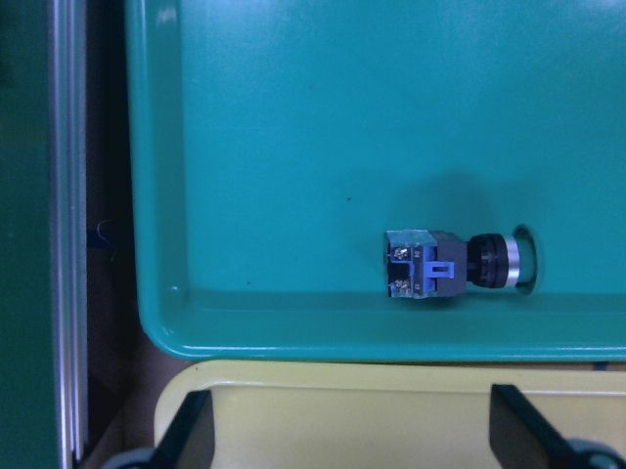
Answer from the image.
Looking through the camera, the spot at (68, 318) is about 7.8 inches away.
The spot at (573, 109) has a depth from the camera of 9.9 inches.
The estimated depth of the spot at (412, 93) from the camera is 9.7 inches.
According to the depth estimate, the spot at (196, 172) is 9.8 inches from the camera.
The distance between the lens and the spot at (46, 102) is 6.9 inches.
